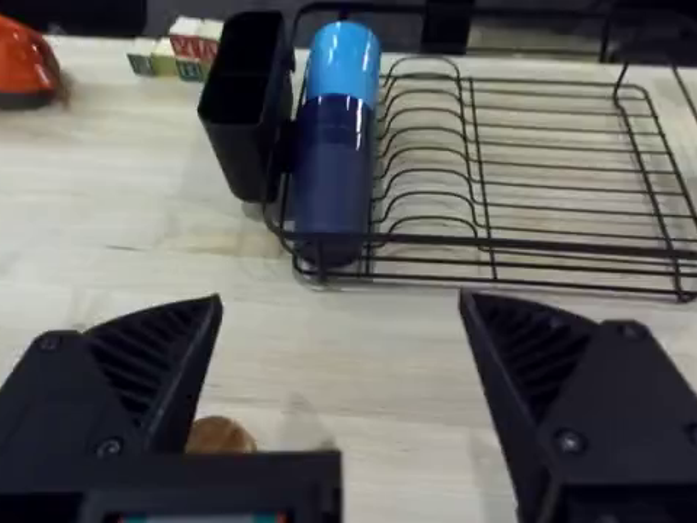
Prompt: Report the point-to-point distance between pixel (324, 315) and pixel (564, 262). Give it in centimeters. No need to be exact.
Response: 22 cm

Prompt: Report the point-to-point distance between pixel (628, 80) and pixel (148, 26). Give it in centimeters. No need to be exact.
Response: 113 cm

Prompt: Report the point-to-point distance between pixel (597, 114) and pixel (646, 47). Give it in centimeters. No need to be exact.
Response: 95 cm

Prompt: Looking at this photo, would you say pixel (597, 114) is nearer to the camera than pixel (324, 315)? Answer yes or no.
Response: No

Prompt: Looking from the camera, how much further away is pixel (628, 80) than pixel (414, 320), in centimeters? No need to be exact.
Response: 17 cm

Prompt: Range to pixel (148, 26), in centimeters? No need to be exact.
Response: 130 cm

Prompt: Can you tell how far pixel (564, 262) is from the camera, in centimeters? No need to be exact.
Response: 49 cm

